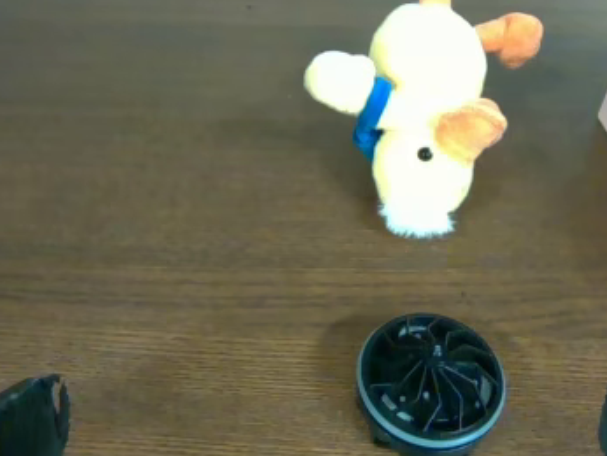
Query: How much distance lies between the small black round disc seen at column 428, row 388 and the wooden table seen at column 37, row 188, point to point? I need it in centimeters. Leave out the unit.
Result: 22.8
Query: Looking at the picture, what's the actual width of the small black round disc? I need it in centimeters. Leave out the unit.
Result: 5.1
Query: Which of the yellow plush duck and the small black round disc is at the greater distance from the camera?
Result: yellow plush duck
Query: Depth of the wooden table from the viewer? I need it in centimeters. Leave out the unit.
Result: 30.0
